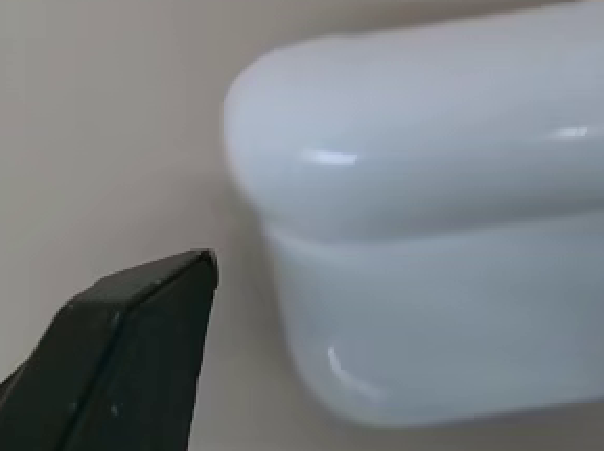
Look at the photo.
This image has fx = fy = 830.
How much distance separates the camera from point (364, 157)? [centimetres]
Roughly 8.0 centimeters from the viewpoint.
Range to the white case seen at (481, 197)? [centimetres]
8.1 centimeters from the camera.
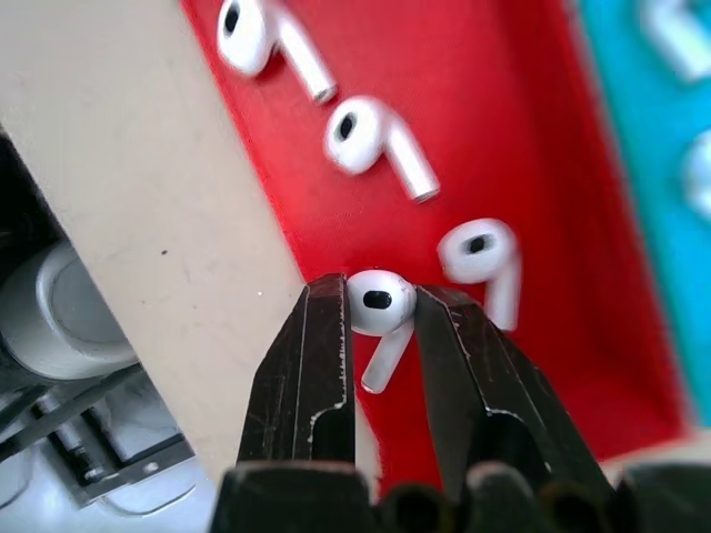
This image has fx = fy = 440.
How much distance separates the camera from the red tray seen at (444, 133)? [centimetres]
Roughly 10.7 centimeters from the viewpoint.
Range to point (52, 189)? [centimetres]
12.2 centimeters from the camera.
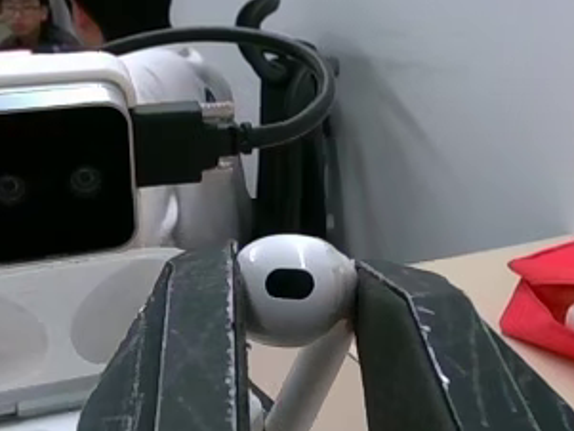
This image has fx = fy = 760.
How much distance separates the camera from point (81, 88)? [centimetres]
Roughly 16.9 centimeters from the viewpoint.
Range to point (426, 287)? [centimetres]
8.7 centimeters from the camera.
